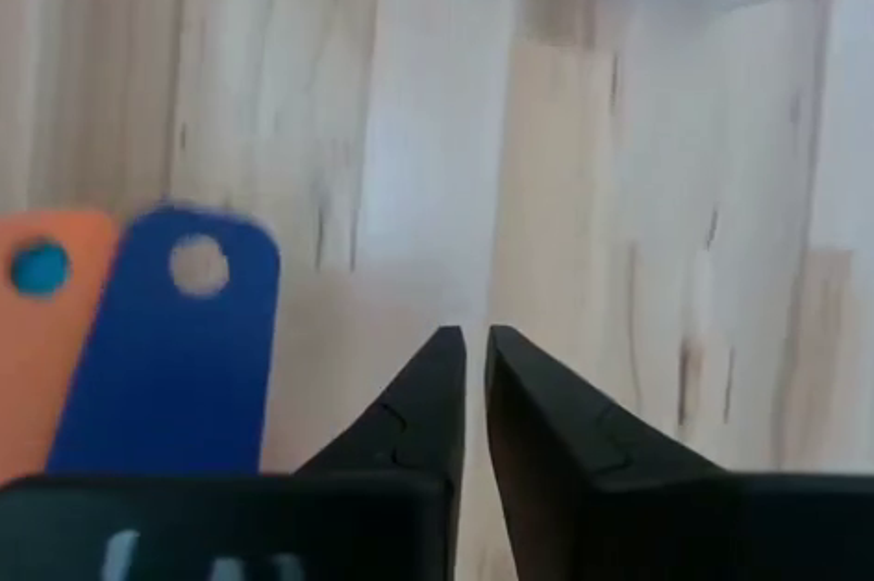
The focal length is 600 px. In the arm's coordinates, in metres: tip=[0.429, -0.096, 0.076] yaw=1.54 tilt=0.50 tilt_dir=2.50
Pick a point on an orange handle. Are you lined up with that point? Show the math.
Orange handle: pixel (10, 332)
Spot straight below the gripper: (383, 324)
Offset right in the picture ≈ -0.080 m
Offset up in the picture ≈ 0.004 m
Picture right, in the arm's axes = (cos(yaw), sin(yaw)) = (cos(1.54), sin(1.54)) = (0.031, 1.000)
Picture up, in the arm's axes = (-sin(yaw), cos(yaw)) = (-1.000, 0.031)
Move = offset right × picture right + offset up × picture up = -0.080 × (0.031, 1.000) + 0.004 × (-1.000, 0.031) = (-0.006, -0.080) m
New position = tip + move = (0.429, -0.096) + (-0.006, -0.080) = (0.423, -0.176) m
Distance to move = √((-0.006)² + (-0.080)²) = 0.080 m
Lined up (within 0.02 m)? 0.080 ≥ 0.02, so no
